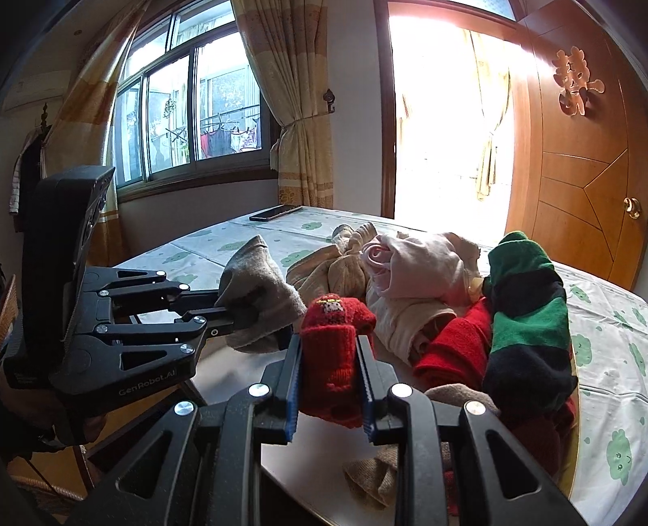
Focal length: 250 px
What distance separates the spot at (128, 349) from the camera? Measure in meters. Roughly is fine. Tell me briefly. Maybe 0.09 metres.
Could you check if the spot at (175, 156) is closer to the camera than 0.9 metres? No
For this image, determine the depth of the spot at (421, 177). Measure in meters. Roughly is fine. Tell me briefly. Maybe 2.46 metres.
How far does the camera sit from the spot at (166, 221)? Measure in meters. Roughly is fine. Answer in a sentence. Its depth is about 1.42 metres.
